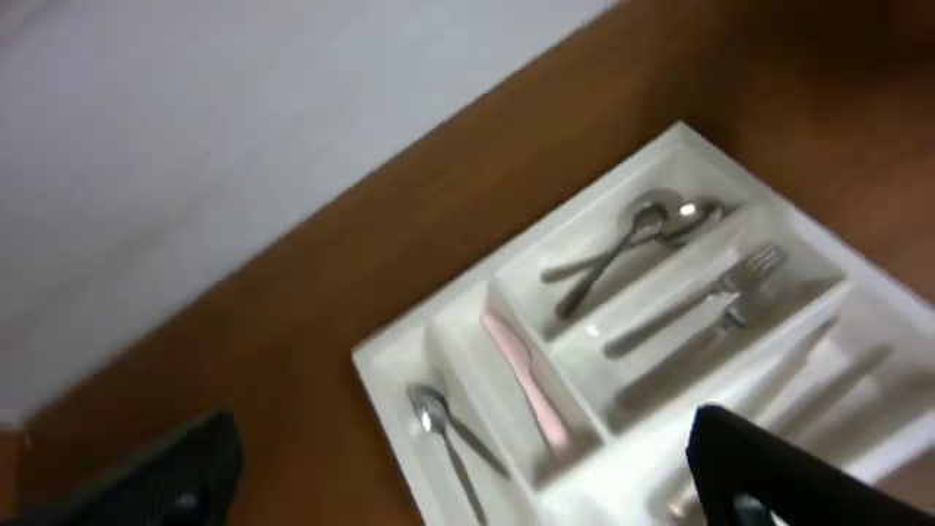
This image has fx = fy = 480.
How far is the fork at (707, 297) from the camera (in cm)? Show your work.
Physical span ≈ 18.6 cm
Edges: (614, 357), (783, 249)
Apparent span = sqrt((783 - 614)^2 + (357 - 249)^2) = 201 px
Depth = focal length * physical span / apparent span = 480 * 18.6 / 201 = 44.4 cm
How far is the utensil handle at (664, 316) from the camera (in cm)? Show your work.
Physical span ≈ 12.4 cm
Edges: (606, 355), (712, 285)
Apparent span = sqrt((712 - 606)^2 + (355 - 285)^2) = 127 px
Depth = focal length * physical span / apparent span = 480 * 12.4 / 127 = 46.9 cm
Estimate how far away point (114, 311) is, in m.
0.655
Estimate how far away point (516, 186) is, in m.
0.599
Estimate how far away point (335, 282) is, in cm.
62.8
